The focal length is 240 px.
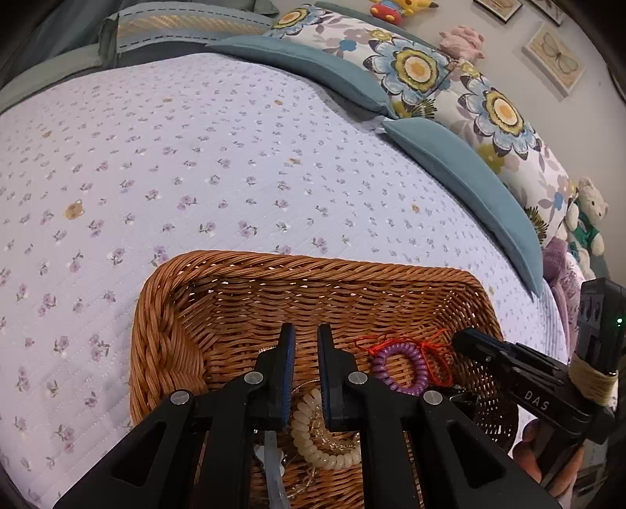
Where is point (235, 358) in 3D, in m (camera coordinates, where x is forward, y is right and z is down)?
(0.141, -0.046, 0.057)

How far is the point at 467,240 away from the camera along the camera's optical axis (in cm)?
41.6

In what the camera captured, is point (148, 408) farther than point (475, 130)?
No

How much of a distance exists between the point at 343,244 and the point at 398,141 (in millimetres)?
415

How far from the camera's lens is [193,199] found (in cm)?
20.2

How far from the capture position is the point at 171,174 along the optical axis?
207mm

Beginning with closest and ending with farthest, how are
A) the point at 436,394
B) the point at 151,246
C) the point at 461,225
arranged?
the point at 436,394 < the point at 151,246 < the point at 461,225

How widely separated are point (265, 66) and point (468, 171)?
0.622 meters

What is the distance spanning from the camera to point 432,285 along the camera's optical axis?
183mm

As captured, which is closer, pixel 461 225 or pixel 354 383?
pixel 354 383

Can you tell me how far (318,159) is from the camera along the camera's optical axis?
36.1 cm

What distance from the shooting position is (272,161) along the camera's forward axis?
288 mm

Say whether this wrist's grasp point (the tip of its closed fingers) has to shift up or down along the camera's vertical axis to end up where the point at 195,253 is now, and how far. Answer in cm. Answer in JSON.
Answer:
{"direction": "up", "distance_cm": 4.2}

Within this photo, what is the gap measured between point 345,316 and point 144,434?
14.6 centimetres

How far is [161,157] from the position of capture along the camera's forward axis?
0.213m

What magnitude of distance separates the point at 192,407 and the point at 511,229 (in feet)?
2.260

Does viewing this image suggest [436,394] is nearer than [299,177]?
Yes

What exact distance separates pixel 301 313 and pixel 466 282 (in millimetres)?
168

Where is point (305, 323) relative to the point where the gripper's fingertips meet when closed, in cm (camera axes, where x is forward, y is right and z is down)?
(3.1, -0.1, 0.3)

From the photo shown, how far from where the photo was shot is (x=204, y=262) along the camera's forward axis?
0.111 meters

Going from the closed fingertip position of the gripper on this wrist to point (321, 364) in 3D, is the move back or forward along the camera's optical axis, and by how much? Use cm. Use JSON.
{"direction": "back", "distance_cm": 4.2}

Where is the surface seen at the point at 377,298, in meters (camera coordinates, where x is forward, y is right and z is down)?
(0.168, 0.050, 0.022)

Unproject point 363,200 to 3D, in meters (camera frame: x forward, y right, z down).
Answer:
(0.349, 0.084, -0.102)

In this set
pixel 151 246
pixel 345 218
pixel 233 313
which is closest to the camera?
pixel 233 313

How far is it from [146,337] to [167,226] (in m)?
0.125

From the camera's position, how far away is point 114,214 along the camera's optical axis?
0.157m

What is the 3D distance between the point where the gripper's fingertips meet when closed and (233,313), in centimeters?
4.5
